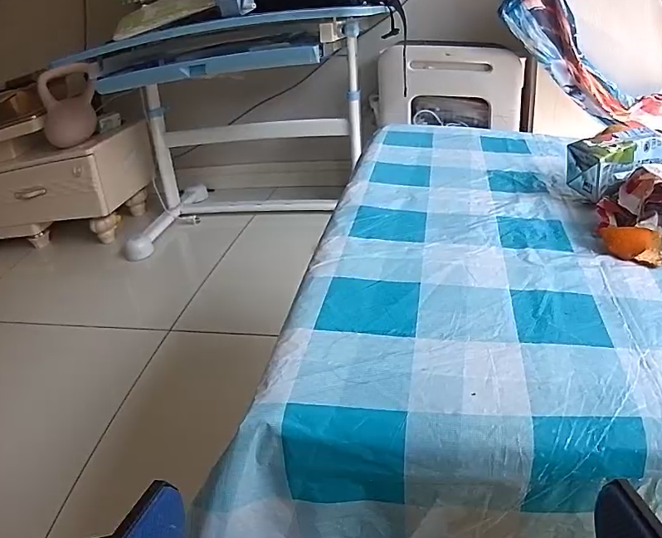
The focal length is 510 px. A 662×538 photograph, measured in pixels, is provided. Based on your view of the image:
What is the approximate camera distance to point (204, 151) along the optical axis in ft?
5.52

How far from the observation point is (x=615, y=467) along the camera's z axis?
18.8cm

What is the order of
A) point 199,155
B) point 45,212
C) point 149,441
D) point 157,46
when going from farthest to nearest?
point 199,155
point 45,212
point 157,46
point 149,441

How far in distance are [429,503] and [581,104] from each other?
45.38 inches

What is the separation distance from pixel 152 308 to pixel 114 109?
806 millimetres

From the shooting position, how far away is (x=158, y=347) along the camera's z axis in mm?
1020

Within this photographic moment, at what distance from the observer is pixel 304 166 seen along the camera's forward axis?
1627mm

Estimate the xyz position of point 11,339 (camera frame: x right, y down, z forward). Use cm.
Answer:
(-81.3, 14.4, 110.2)

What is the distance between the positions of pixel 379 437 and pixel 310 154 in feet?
4.79

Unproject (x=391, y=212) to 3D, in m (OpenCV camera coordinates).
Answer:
(0.049, -0.047, 0.412)

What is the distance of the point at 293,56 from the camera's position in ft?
3.33

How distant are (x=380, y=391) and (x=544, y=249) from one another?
0.19 m

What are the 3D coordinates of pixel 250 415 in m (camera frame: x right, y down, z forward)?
(-0.038, 0.067, 0.230)

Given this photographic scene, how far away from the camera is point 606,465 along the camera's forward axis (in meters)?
0.19

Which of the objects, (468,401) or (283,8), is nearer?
(468,401)

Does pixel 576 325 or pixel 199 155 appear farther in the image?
pixel 199 155

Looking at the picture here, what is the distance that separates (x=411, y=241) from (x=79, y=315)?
105.5cm

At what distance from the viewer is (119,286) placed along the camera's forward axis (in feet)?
4.12

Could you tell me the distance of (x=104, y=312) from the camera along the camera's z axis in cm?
115.8

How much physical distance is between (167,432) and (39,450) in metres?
0.26

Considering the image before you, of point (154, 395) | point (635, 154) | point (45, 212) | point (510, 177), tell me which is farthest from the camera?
point (45, 212)

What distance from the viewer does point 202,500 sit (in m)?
0.24

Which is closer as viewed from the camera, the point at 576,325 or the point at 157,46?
the point at 576,325
